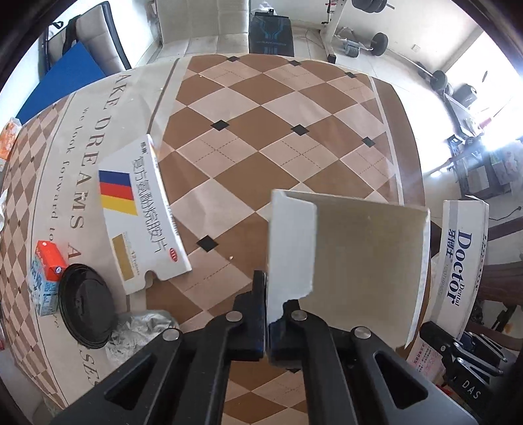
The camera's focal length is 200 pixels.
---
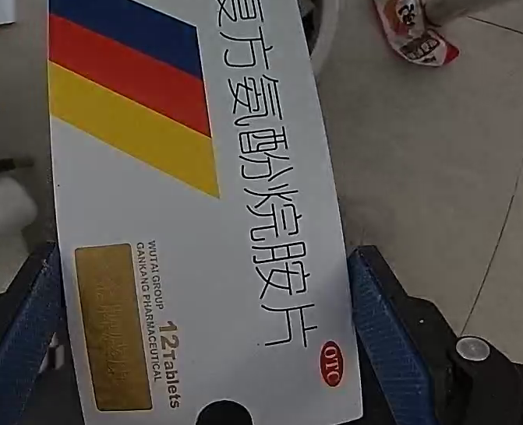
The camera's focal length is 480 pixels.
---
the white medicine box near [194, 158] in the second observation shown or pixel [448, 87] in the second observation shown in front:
The white medicine box near [194, 158] in the second observation shown.
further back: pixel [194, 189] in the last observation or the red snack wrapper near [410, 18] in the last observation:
The red snack wrapper near [410, 18] in the last observation.
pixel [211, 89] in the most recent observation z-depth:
11.4 cm.
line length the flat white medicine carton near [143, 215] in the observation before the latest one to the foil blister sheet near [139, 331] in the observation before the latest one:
11.0 cm.
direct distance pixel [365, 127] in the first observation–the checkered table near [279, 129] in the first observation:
10.6 cm.
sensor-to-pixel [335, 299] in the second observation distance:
11.7 cm.
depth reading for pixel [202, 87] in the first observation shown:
20.2 cm.
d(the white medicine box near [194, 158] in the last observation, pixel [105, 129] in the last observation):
2.3 cm.
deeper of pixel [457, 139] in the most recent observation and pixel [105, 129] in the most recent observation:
Pixel [457, 139] in the most recent observation.
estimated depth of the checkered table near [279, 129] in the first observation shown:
19.4 cm.
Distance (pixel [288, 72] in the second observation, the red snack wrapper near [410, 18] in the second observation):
61.3 cm.
